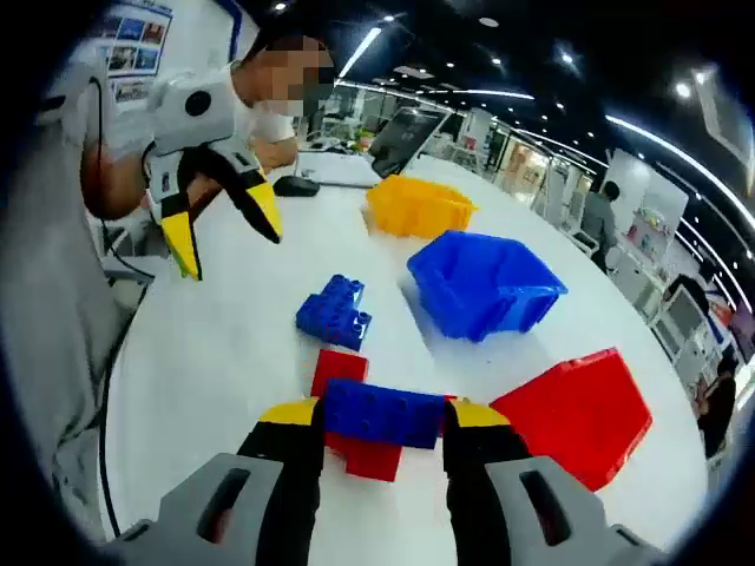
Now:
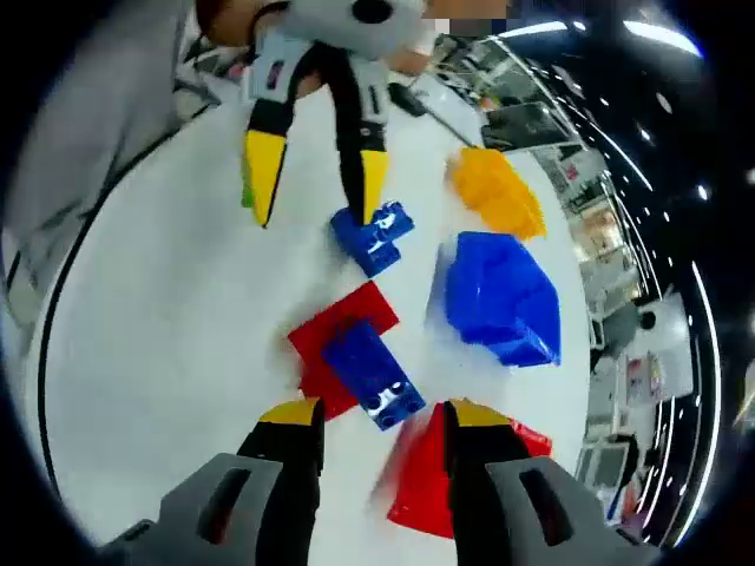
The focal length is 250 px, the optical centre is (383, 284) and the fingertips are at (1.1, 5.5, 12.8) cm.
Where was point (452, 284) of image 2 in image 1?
[428, 305]
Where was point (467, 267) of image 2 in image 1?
[431, 281]
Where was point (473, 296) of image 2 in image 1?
[451, 299]
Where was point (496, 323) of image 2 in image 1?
[485, 306]
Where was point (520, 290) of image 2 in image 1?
[490, 266]
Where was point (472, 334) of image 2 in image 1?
[476, 330]
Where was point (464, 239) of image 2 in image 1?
[414, 264]
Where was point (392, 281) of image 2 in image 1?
[377, 339]
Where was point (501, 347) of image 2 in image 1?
[509, 320]
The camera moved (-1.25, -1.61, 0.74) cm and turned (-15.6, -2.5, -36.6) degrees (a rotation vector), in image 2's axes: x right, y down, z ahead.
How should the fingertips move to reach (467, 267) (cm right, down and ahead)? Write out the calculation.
Same point in image 1: (431, 281)
Lens distortion: too large to triangulate
Depth ≈ 24.9 cm
Right of the camera ≈ 8.8 cm
Down from the camera ≈ -1.9 cm
Offset = (right, down, depth) - fingertips = (8.8, -1.9, 24.9) - (1.1, 5.5, 12.8) = (7.7, -7.4, 12.1) cm
Would the fingertips close on that exact spot? no
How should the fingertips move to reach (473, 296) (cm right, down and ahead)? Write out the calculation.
Same point in image 1: (451, 299)
Lens distortion: too large to triangulate
Depth ≈ 22.8 cm
Right of the camera ≈ 8.6 cm
Down from the camera ≈ 1.1 cm
Offset = (right, down, depth) - fingertips = (8.6, 1.1, 22.8) - (1.1, 5.5, 12.8) = (7.5, -4.4, 10.0) cm
Would the fingertips close on that exact spot? no
